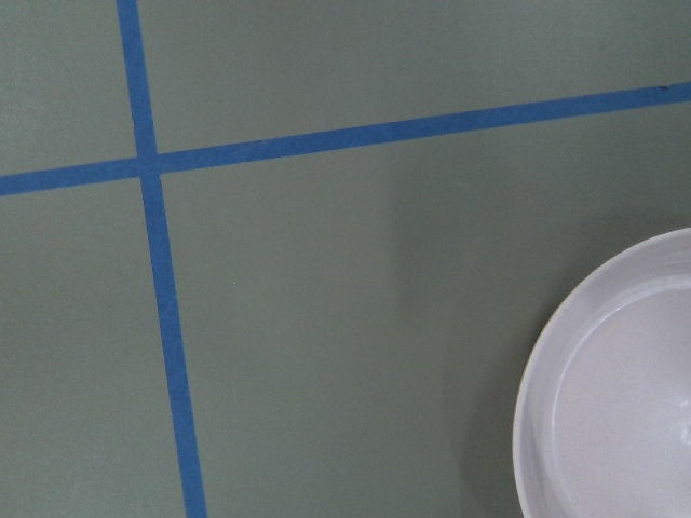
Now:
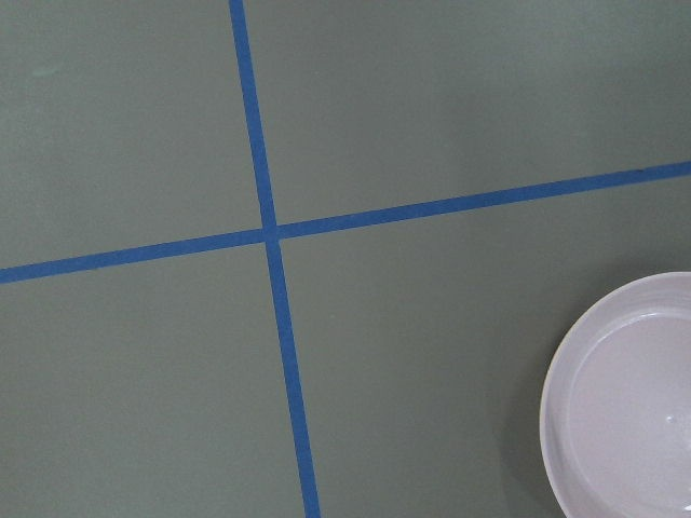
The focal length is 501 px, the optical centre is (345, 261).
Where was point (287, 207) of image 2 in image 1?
[173, 130]
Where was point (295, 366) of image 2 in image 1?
[180, 349]
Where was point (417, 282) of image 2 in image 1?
[352, 236]
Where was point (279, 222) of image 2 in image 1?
[160, 150]
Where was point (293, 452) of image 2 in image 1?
[175, 467]
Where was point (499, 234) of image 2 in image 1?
[467, 172]
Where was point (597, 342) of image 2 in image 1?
[597, 323]
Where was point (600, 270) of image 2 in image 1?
[605, 224]
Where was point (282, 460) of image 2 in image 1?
[160, 477]
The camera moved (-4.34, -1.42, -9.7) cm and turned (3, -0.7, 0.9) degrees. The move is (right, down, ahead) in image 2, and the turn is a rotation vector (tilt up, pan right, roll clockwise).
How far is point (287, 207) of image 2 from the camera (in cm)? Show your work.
Same point in image 1: (173, 130)
Lens distortion: small
Corrected for the turn = (173, 130) rotated by (-3, 0.7, -0.9) degrees = (180, 161)
Parallax in x = 180 − 287 = -107 px
Pixels from centre = 180 − 345 = -165 px
Depth = (focal length × move right − pixels from centre × move ahead) ÷ parallax = (501 × (-4.34) − (-165) × (-9.7)) ÷ (-107) = (-2174.34 − 1600.5) ÷ (-107) = -3774.84 ÷ (-107) = 35.3 cm
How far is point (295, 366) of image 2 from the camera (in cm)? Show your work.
Same point in image 1: (180, 349)
Lens distortion: small
Corrected for the turn = (180, 349) rotated by (-3, 0.7, -0.9) degrees = (187, 378)
Parallax in x = 187 − 295 = -108 px
Pixels from centre = 187 − 345 = -158 px
Depth = (focal length × move right − pixels from centre × move ahead) ÷ parallax = (501 × (-4.34) − (-158) × (-9.7)) ÷ (-108) = (-2174.34 − 1532.6) ÷ (-108) = -3706.94 ÷ (-108) = 34.3 cm
